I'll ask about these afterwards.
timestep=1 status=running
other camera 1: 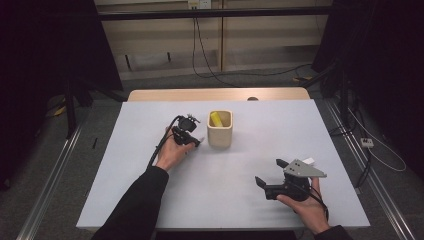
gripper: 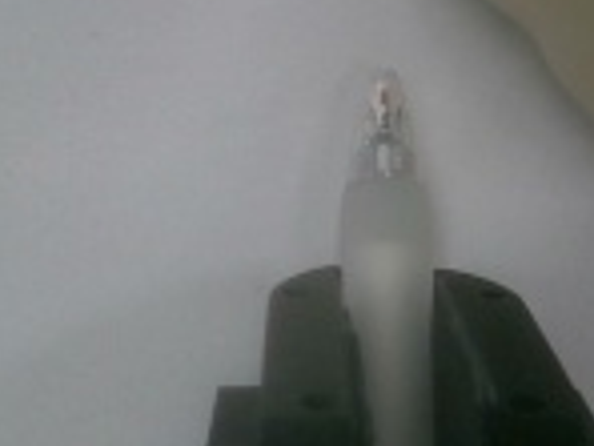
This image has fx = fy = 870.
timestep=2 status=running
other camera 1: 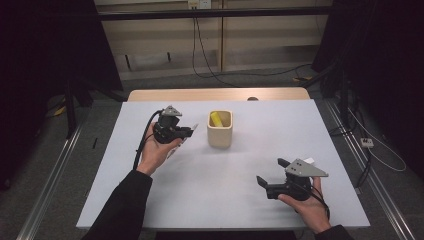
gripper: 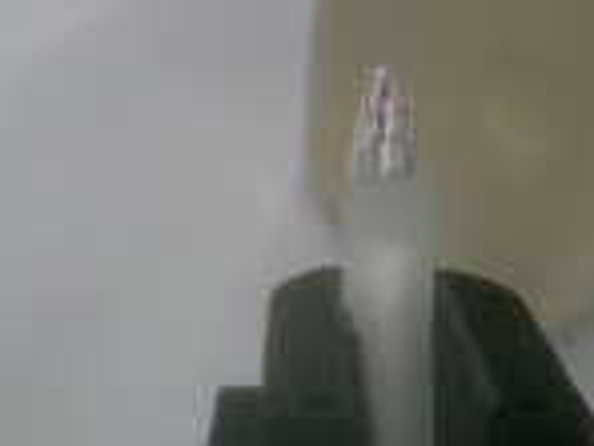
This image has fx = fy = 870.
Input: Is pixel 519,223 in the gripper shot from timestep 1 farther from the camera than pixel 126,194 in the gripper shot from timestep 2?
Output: No.
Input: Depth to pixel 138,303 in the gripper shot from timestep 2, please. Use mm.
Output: 206
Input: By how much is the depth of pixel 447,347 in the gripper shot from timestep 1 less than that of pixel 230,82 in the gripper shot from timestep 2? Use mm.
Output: 163
